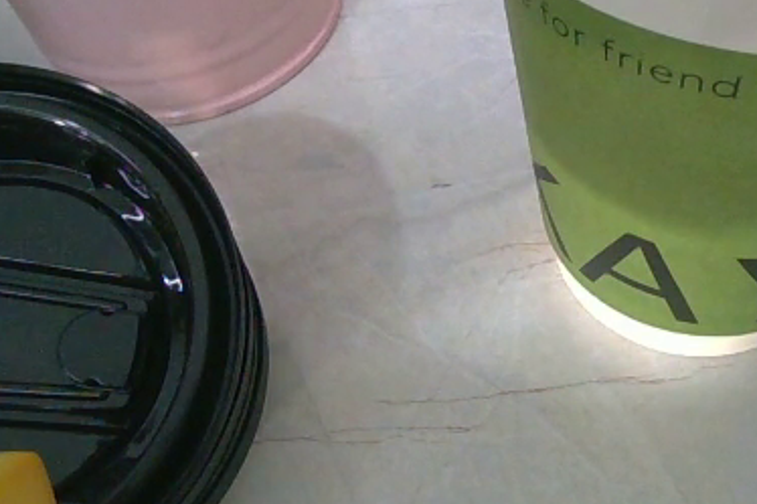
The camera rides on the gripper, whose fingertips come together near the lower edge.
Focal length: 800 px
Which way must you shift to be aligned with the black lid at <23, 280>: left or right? Left.
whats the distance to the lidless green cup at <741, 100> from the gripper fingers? 0.06 m.
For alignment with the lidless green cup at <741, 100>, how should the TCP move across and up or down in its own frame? 0.04 m right, 0.04 m up.
